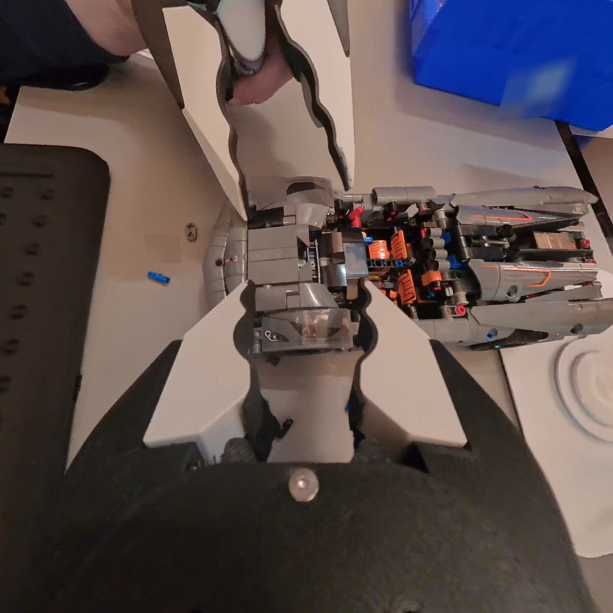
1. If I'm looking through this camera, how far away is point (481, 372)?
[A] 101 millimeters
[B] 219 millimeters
[B]
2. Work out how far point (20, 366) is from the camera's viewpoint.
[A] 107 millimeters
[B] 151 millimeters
[B]
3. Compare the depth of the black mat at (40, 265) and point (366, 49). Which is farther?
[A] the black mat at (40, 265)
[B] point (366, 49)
[B]
